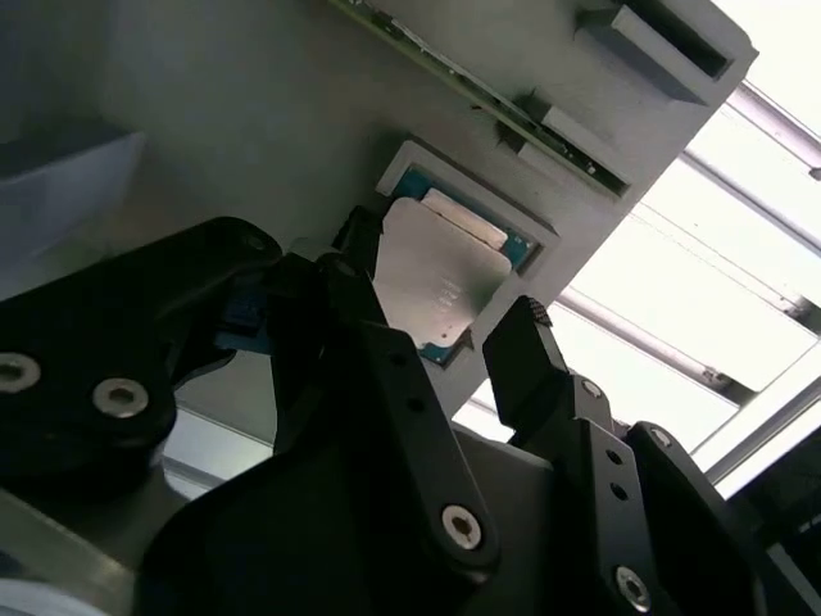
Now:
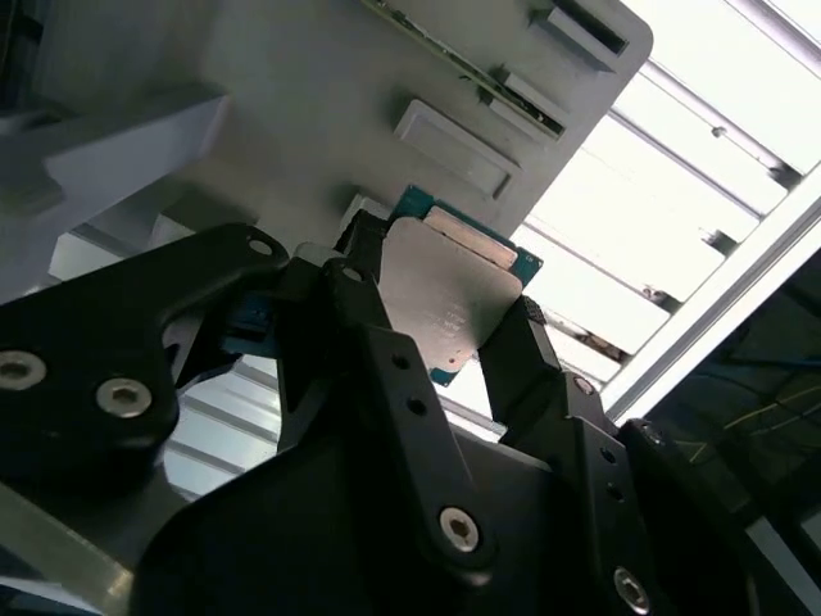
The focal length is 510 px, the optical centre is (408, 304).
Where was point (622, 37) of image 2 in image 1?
[722, 53]
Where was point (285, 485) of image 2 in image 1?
on the gripper
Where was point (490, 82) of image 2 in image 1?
[519, 118]
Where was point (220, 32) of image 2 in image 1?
[123, 44]
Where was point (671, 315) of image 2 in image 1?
[741, 406]
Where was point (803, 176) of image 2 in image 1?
out of view
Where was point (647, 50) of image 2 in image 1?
[744, 70]
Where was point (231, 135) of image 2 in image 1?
[150, 187]
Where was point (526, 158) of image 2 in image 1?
[563, 218]
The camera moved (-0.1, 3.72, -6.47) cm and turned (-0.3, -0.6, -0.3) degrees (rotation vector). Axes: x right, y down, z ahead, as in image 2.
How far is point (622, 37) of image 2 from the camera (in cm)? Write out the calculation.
In image 1: (722, 53)
Lens distortion: small
Without the rotation = (722, 53) rotated by (0.3, 0.6, 0.3) degrees = (732, 50)
Parallax in x = 732 - 622 = 110 px
Pixels from centre = 732 - 408 = 324 px
Depth = (focal length * move right - pixels from centre * move ahead) / parallax = (510 * (-0.1) - 324 * (-6.47)) / 110 = (-51 - (-2096.28)) / 110 = 2045.28 / 110 = 18.6 cm
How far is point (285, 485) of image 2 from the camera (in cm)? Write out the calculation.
In image 1: it moves with the camera, so can't triangulate
Depth ≈ 6.7 cm
